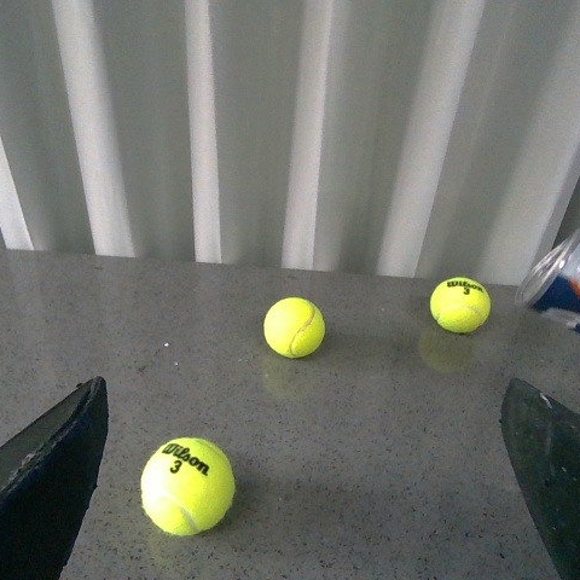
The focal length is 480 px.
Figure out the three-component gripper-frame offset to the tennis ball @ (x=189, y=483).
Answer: 0.055 m left / 0.206 m down / 0.144 m forward
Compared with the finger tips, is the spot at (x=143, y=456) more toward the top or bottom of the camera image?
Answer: bottom
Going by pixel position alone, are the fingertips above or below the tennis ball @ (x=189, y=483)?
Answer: above
